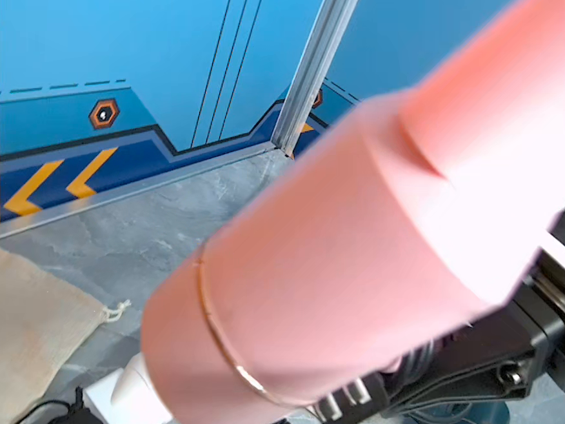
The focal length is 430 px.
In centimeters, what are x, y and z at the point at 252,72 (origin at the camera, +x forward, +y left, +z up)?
(77.2, 5.6, 23.4)

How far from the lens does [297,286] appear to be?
11.8cm

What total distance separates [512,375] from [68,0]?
49.8cm

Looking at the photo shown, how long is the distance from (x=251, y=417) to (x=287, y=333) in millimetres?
44

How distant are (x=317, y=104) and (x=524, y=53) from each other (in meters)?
0.859

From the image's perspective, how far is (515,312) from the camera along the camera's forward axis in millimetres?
201

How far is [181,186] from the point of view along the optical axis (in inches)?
27.67

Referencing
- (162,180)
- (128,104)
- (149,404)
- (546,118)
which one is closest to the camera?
(546,118)

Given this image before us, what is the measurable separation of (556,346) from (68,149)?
558 millimetres

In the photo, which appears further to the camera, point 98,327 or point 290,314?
point 98,327

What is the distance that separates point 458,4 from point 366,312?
29.27 inches

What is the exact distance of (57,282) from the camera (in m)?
0.473

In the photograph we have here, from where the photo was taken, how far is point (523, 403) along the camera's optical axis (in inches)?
25.19

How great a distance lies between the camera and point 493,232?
103mm

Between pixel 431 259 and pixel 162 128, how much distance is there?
63.4 cm

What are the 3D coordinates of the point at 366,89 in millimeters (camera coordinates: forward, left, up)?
(851, -161, 224)

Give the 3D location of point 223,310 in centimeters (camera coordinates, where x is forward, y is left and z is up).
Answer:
(13.3, 1.9, -2.8)

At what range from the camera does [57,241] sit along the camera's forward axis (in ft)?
1.735

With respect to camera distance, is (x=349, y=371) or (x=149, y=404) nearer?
(x=349, y=371)

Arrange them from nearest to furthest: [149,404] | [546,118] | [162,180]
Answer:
[546,118]
[149,404]
[162,180]

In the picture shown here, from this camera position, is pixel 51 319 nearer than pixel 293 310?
No

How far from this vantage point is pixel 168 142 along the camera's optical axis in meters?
0.708

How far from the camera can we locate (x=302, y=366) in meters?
0.127
